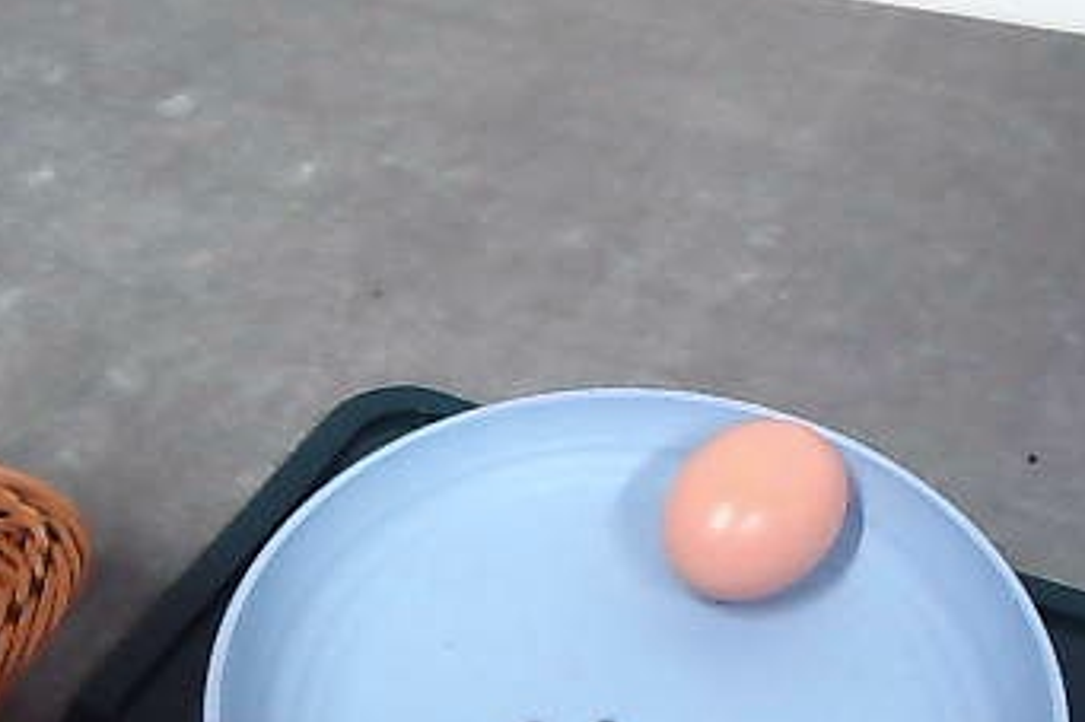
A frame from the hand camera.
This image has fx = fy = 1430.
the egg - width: 4.6 cm
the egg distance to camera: 36.4 cm
